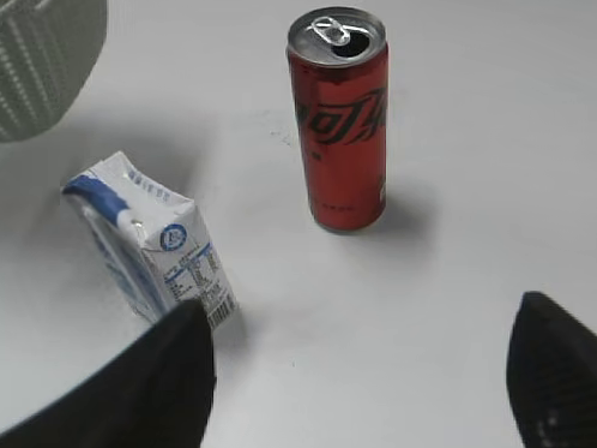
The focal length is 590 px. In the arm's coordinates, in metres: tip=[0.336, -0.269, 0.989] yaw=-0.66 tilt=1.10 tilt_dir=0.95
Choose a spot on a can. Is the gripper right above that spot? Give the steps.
Can: pixel (336, 45)
Spot straight below the gripper: below the image
Error right in the image ≈ -0.016 m
Error up in the image ≈ 0.205 m
Image right, in the arm's axes = (cos(yaw), sin(yaw)) = (cos(-0.66), sin(-0.66)) = (0.790, -0.613)
Image up, in the arm's axes = (-sin(yaw), cos(yaw)) = (0.613, 0.790)
Move = error right × image right + error up × image up = -0.016 × (0.790, -0.613) + 0.205 × (0.613, 0.790) = (0.113, 0.172) m
Target = tip + move = (0.336, -0.269) + (0.113, 0.172) = (0.449, -0.097) m
Length of the move = √(0.113² + 0.172²) = 0.206 m
Lined up (within 0.02 m)? 0.206 ≥ 0.02, so no
